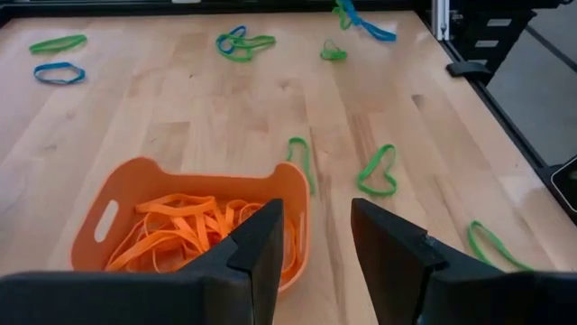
Depth of the orange basket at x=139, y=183 from the viewer? 24.2 cm.
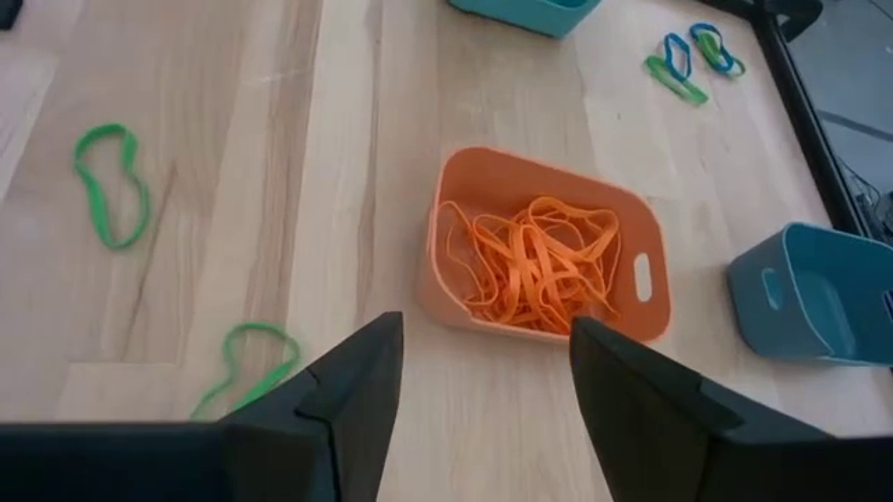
Depth of the orange basket at x=491, y=180 from the viewer? 28.9 cm.
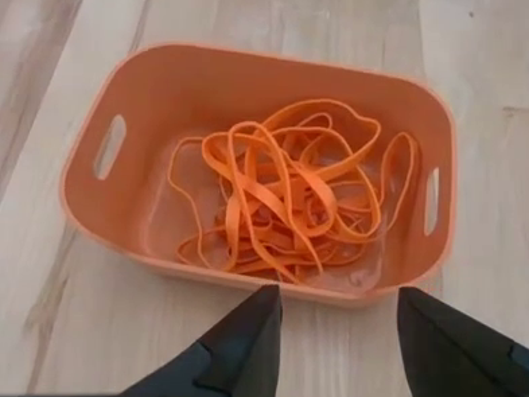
Depth of the orange basket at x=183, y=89 from the viewer? 22.0 cm.
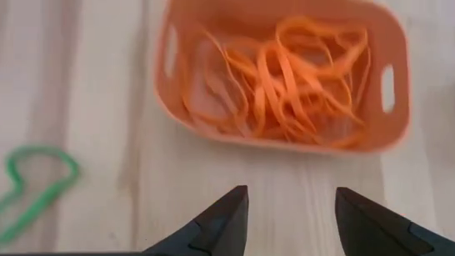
Depth of the orange basket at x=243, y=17 from the viewer? 19.4 cm.
